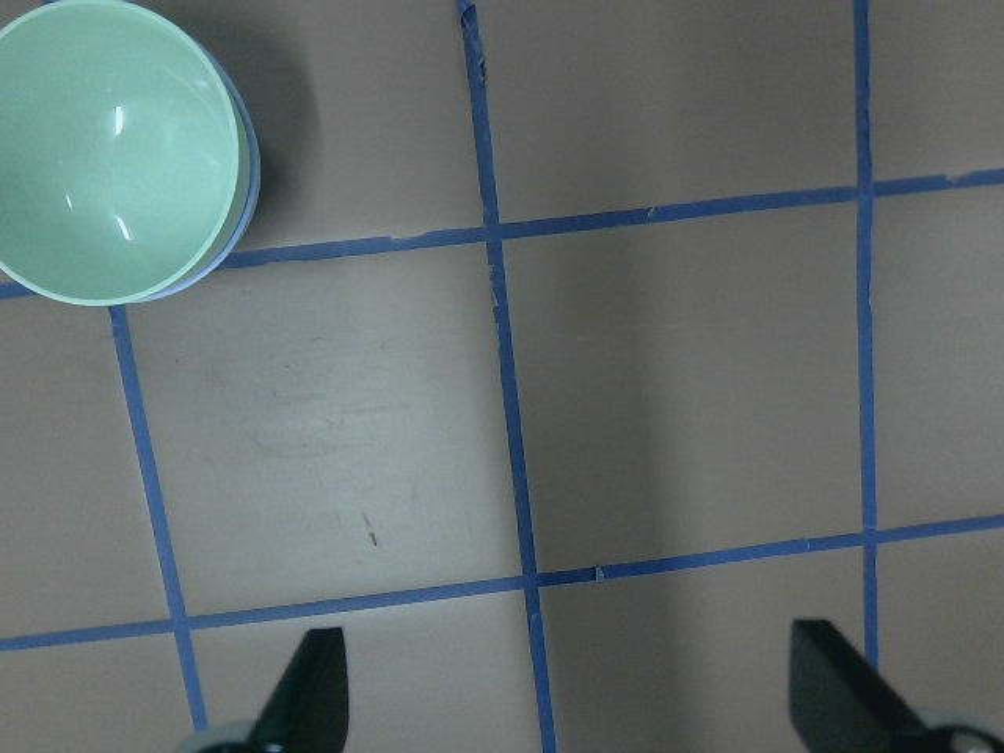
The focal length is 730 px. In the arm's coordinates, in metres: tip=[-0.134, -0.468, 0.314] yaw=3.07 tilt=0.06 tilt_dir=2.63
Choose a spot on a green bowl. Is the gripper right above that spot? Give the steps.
Green bowl: at (127, 168)
Where the gripper would land: (501, 398)
Gap right in the picture: about -0.220 m
Gap up in the picture: about 0.149 m
Picture right, in the arm's axes = (cos(yaw), sin(yaw)) = (cos(3.07), sin(3.07)) = (-0.997, 0.072)
Picture up, in the arm's axes = (-sin(yaw), cos(yaw)) = (-0.072, -0.997)
Move = gap right * picture right + gap up * picture up = -0.220 * (-0.997, 0.072) + 0.149 * (-0.072, -0.997) = (0.209, -0.164) m
Target = tip + move = (-0.134, -0.468) + (0.209, -0.164) = (0.075, -0.632) m
Distance to move = sqrt(0.209^2 + (-0.164)^2) = 0.266 m
Lined up (within 0.02 m)? 0.266 >= 0.02, so no
